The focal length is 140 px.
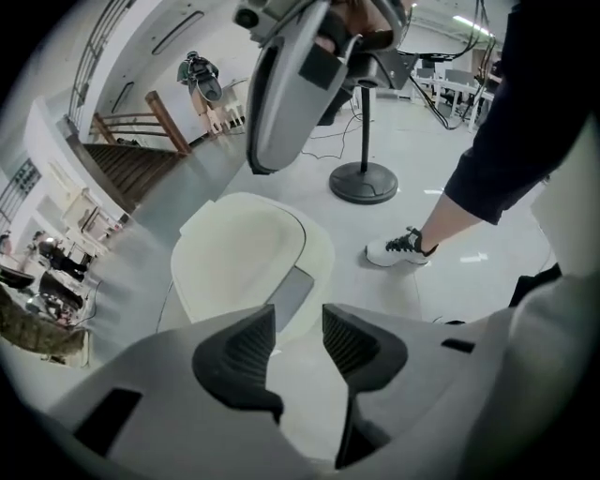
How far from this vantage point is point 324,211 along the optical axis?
59.6 centimetres

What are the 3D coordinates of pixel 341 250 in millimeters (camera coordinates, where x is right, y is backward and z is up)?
(149, -481, -44)

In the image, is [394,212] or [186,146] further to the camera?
[186,146]

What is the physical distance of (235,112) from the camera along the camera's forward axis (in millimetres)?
1825

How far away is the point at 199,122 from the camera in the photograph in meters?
2.30

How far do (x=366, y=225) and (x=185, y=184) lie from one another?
1404 mm

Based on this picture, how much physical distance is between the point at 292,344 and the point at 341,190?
0.64m

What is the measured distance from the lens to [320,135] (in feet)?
3.77

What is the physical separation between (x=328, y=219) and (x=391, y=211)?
0.27 m

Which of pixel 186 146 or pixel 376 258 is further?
pixel 186 146

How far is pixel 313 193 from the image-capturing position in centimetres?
67.7

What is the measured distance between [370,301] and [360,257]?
0.484 ft

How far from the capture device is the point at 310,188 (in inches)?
27.59

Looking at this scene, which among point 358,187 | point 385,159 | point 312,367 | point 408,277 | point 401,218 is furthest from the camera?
point 385,159

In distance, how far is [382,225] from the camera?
0.50 meters

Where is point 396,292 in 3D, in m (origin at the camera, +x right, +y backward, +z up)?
(0.293, -0.363, -0.166)

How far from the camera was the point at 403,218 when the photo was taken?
49.6 cm
